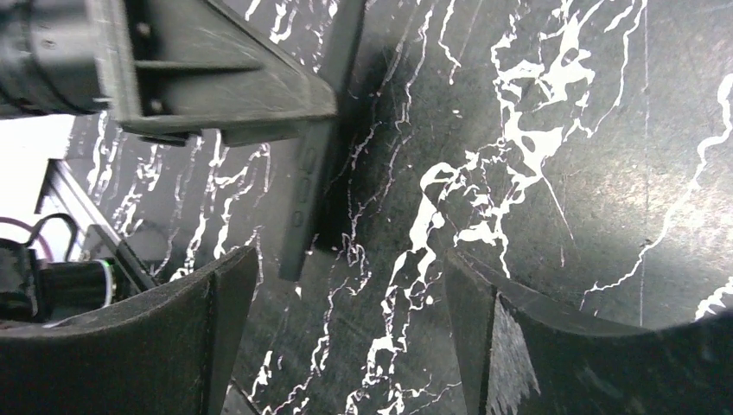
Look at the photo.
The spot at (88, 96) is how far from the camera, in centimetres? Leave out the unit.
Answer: 18.2
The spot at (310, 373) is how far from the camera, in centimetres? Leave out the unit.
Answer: 24.5
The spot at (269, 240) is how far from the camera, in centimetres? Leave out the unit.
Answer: 27.8
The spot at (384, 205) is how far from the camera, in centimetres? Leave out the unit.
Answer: 22.4
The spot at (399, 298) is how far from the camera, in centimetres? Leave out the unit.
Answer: 21.3
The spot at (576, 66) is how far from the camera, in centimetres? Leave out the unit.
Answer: 17.0
